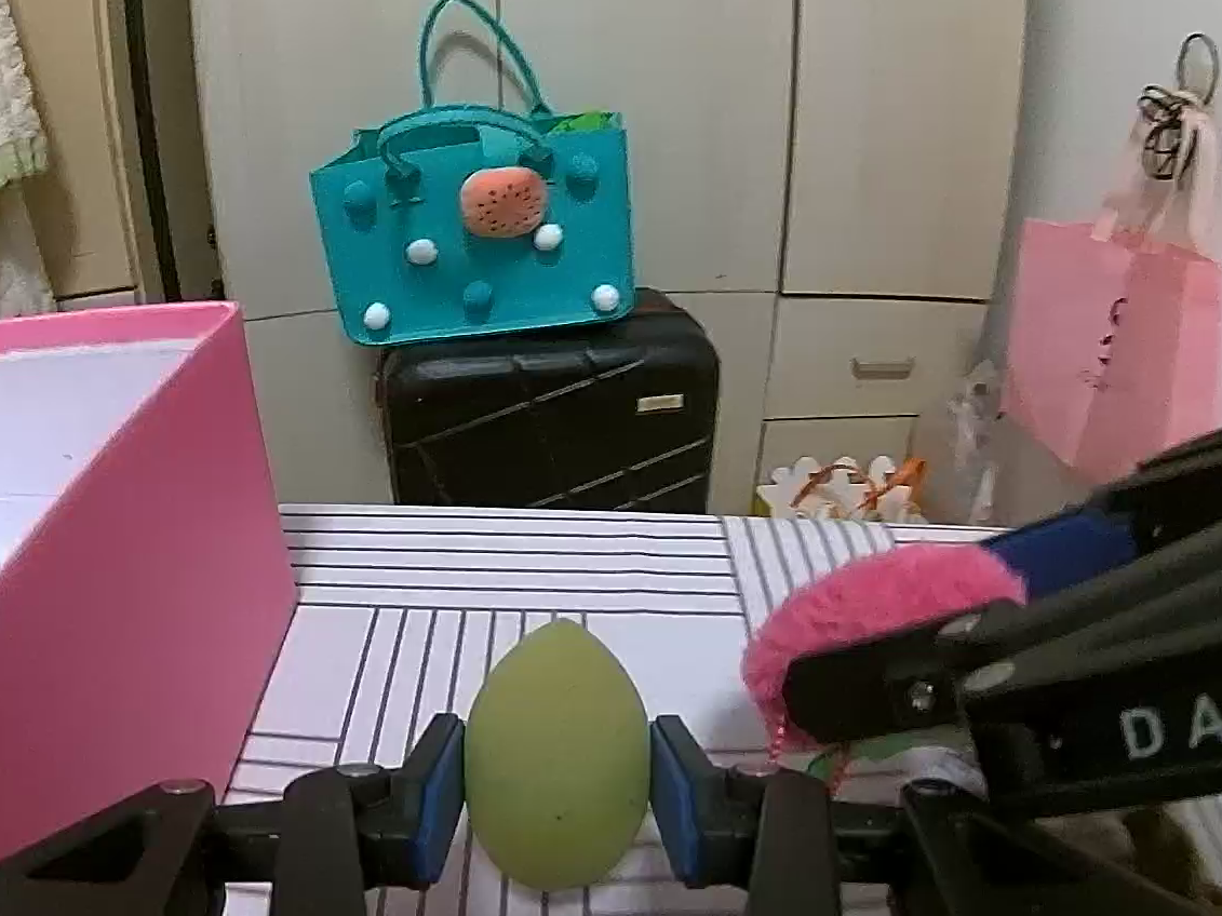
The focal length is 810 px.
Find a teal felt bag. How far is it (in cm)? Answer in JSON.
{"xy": [459, 217], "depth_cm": 69.5}
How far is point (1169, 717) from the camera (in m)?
0.061
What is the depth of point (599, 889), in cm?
18.2
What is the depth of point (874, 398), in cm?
106.9
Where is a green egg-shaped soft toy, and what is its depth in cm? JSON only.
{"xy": [554, 758], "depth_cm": 13.5}
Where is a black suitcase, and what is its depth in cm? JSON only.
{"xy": [596, 413], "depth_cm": 78.8}
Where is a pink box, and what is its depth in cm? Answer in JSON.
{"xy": [86, 671], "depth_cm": 13.5}
